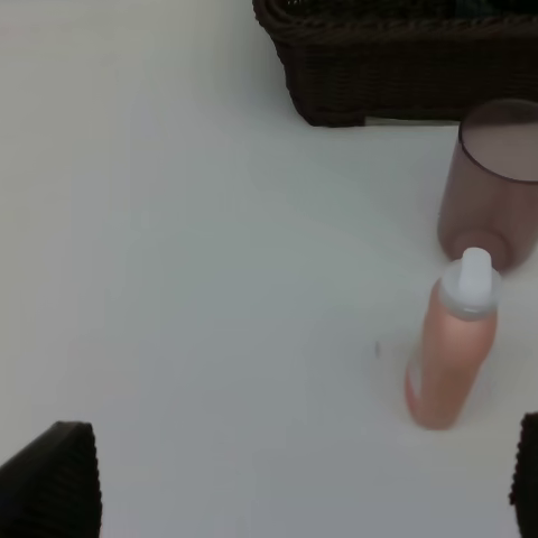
<question>How far must the jaws travel forward to reach the level of the mauve cup?
(A) 183 millimeters
(B) 262 millimeters
(C) 128 millimeters</question>
<answer>B</answer>
<question>Along the gripper's forward direction, how far do the fingertips have left to the pink white-capped bottle?
(A) 188 millimeters
(B) 604 millimeters
(C) 337 millimeters</question>
<answer>A</answer>
<question>left/right distance from the fingertips to the mauve cup
(A) 119 millimeters right
(B) 119 millimeters left</question>
<answer>A</answer>
